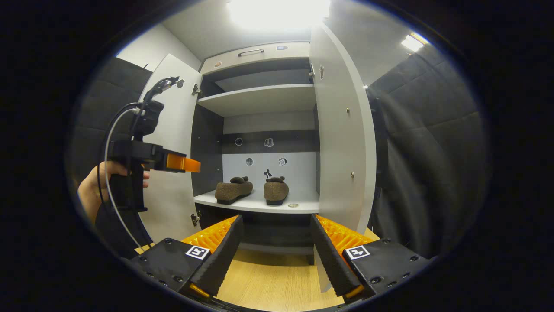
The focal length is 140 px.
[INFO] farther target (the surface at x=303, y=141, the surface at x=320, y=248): The surface at x=303, y=141.
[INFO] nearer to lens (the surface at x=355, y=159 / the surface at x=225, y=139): The surface at x=355, y=159.
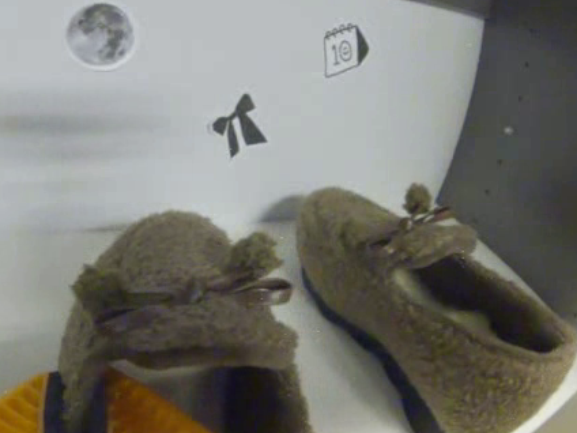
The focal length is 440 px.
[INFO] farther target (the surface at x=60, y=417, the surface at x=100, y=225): The surface at x=100, y=225.
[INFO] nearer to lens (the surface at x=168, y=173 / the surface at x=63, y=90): The surface at x=63, y=90.
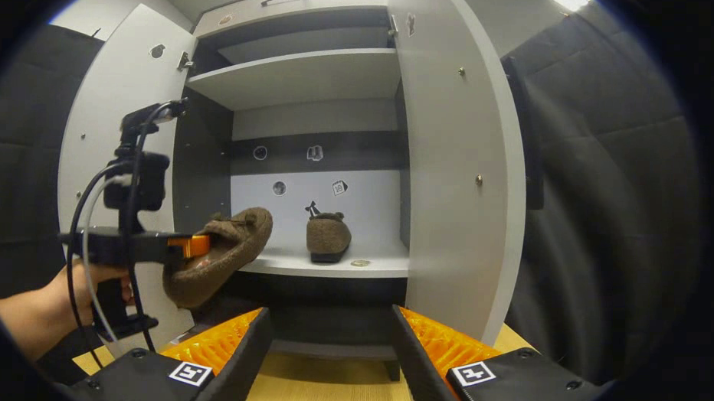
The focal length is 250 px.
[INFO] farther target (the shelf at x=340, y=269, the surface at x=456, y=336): The shelf at x=340, y=269.
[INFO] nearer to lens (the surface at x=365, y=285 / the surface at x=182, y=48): The surface at x=182, y=48.
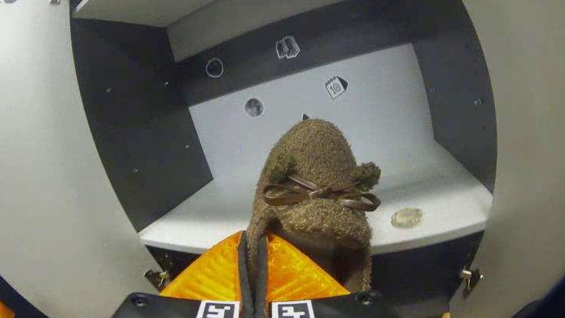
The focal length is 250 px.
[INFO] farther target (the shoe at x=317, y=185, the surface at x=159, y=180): The surface at x=159, y=180.
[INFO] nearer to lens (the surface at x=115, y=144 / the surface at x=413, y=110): The surface at x=115, y=144.
